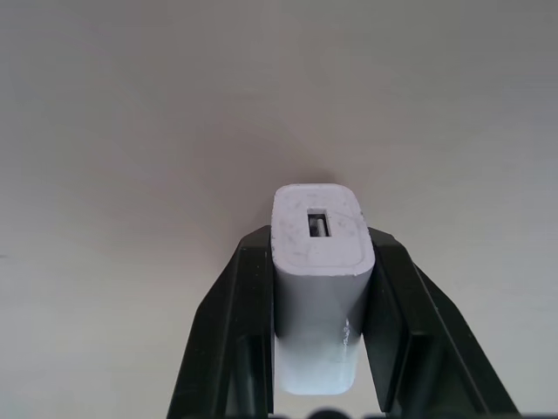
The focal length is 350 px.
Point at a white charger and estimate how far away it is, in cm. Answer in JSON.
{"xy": [319, 288], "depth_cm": 7.1}
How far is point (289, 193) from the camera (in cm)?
8.8
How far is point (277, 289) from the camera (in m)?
0.07
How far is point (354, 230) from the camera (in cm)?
7.8
